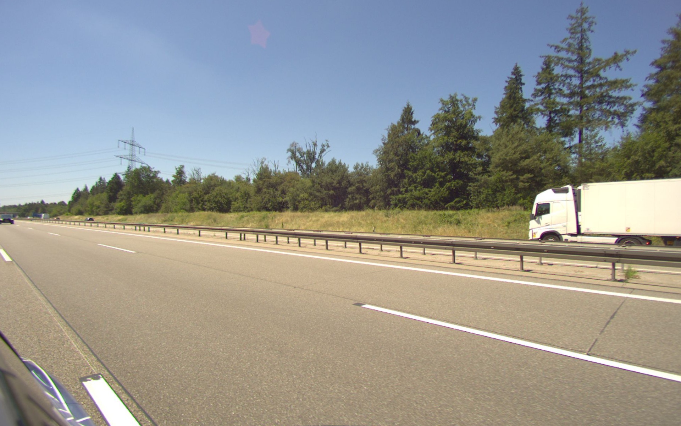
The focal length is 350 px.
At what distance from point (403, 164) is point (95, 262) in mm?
48425

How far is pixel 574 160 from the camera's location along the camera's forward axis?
4632 cm

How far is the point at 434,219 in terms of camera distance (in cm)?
3826

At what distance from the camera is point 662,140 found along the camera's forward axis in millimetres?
37868

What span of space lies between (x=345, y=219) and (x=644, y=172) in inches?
1415

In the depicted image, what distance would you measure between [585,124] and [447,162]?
18883mm

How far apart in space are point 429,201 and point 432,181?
13.2 ft

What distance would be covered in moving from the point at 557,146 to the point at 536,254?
158ft

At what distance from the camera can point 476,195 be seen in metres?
51.1

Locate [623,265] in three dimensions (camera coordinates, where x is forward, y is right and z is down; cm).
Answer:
(951, 776, 141)

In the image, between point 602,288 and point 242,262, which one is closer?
point 602,288

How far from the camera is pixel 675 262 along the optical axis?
719cm

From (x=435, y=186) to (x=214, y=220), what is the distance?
4304cm

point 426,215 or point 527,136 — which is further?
point 527,136

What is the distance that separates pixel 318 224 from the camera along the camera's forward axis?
49.4m

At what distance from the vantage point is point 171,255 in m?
13.6

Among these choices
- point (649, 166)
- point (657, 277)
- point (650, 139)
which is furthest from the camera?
point (649, 166)

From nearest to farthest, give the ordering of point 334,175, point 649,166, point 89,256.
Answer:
point 89,256, point 649,166, point 334,175

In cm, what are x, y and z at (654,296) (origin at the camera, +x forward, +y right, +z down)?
(645, 583, 150)

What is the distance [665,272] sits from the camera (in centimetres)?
1021

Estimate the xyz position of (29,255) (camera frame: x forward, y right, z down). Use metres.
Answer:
(13.55, -11.70, 1.63)

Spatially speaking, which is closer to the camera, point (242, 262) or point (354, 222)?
point (242, 262)

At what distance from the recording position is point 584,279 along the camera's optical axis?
818 cm
